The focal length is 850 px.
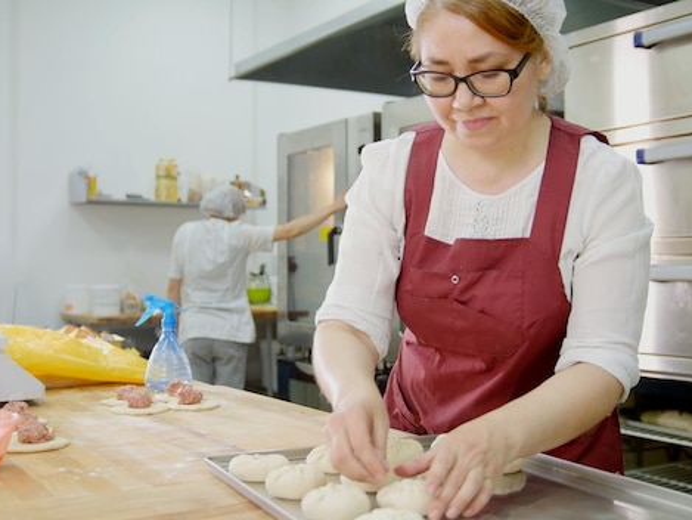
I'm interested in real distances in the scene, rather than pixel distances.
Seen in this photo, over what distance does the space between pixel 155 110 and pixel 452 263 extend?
525cm

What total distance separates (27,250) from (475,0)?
17.1 feet

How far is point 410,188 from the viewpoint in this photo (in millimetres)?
1572

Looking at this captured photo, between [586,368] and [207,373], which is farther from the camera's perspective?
[207,373]

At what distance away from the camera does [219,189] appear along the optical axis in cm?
509

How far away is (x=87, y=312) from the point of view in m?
5.72

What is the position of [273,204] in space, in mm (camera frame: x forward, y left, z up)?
(7031, 597, 457)

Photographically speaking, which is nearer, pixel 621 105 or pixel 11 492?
pixel 11 492

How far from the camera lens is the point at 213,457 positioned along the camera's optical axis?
140 centimetres

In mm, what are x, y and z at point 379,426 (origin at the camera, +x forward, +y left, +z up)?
(1245, -50, -243)

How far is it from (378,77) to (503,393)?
2875 millimetres

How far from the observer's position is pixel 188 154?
652cm

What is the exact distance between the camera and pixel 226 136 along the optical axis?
670 cm

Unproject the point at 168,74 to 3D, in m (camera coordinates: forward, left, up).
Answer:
(6.45, 1.34, 1.40)

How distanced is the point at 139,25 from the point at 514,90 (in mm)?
5498

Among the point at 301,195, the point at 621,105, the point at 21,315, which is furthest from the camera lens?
the point at 21,315

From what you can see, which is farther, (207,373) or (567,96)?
(207,373)

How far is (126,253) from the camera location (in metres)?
6.30

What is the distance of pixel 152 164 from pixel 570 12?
3.98 metres

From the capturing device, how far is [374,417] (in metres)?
1.24

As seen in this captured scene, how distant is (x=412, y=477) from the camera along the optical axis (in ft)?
3.98

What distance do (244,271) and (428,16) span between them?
396 cm

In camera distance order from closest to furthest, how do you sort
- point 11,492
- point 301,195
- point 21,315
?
point 11,492, point 301,195, point 21,315
